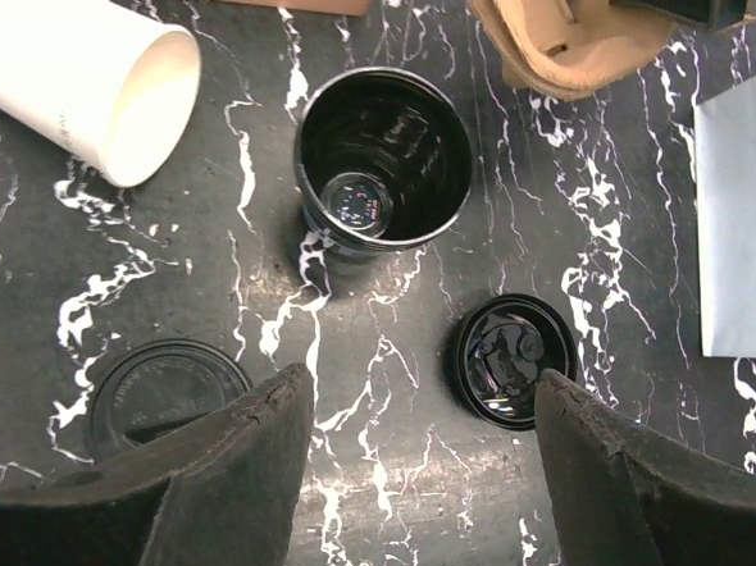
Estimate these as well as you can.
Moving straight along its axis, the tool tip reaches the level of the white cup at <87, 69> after 160 millimetres.
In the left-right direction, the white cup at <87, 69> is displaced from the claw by 153 millimetres to the left.
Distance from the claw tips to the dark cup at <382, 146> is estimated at 208 millimetres.
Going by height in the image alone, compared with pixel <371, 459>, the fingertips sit higher.
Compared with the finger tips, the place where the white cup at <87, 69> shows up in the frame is higher.
